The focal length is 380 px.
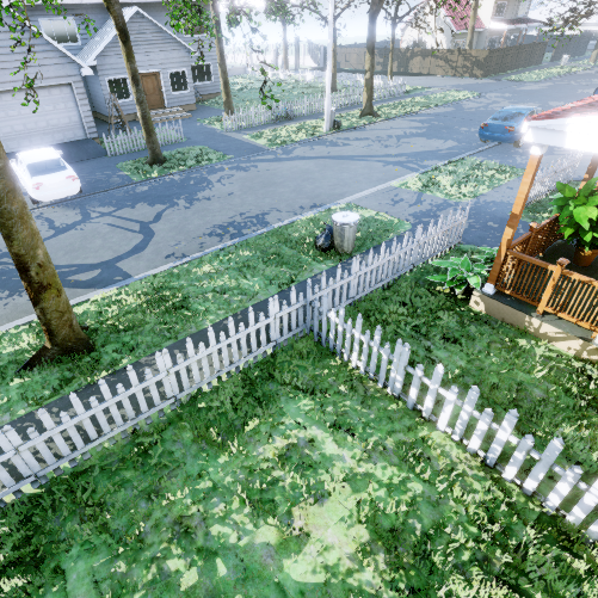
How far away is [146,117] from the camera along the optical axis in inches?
601

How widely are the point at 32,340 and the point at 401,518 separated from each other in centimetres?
727

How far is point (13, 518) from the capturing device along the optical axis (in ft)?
14.7

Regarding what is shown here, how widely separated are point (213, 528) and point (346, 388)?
2796 mm

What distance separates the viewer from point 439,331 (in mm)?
7360

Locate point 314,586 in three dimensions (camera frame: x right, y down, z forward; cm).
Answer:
(14, 300, 406)

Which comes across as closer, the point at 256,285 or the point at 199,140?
the point at 256,285

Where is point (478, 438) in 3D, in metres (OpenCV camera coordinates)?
(2.27, 1.79, 5.12)

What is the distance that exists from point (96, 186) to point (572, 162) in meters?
16.9

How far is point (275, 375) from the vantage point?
6.49 metres

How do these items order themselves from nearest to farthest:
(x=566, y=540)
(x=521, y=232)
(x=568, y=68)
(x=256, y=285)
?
(x=566, y=540) → (x=256, y=285) → (x=521, y=232) → (x=568, y=68)

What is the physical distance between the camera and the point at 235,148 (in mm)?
18431

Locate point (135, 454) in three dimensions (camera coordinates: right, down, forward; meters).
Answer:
(-2.30, 2.17, 5.21)

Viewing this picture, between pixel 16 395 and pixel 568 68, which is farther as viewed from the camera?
pixel 568 68

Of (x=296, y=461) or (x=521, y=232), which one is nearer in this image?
(x=296, y=461)

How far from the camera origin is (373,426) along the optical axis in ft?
18.6

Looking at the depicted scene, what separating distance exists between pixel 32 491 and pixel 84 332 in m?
3.35

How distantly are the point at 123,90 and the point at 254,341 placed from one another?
23219mm

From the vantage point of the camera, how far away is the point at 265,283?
8.80 meters

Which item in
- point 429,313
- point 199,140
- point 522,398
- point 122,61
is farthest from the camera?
point 122,61

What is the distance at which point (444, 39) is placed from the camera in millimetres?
40112

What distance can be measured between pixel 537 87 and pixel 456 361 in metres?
33.4

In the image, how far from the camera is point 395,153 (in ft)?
57.1
